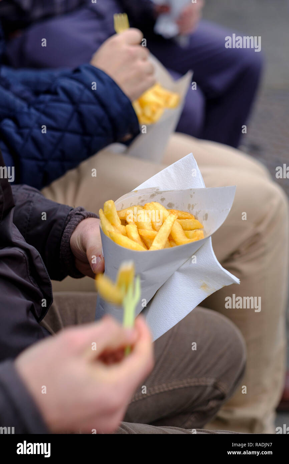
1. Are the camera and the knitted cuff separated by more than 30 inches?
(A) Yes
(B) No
A
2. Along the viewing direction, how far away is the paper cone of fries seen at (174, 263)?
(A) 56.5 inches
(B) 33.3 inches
B
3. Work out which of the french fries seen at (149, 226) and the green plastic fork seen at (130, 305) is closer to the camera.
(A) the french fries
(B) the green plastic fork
B
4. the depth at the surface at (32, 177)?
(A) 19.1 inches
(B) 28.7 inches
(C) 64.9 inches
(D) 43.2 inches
D
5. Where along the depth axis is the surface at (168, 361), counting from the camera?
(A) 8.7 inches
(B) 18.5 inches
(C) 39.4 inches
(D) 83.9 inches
C
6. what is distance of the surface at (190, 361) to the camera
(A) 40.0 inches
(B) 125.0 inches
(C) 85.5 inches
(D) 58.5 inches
A
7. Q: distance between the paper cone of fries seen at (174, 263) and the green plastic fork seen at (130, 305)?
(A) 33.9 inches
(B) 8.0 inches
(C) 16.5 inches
B
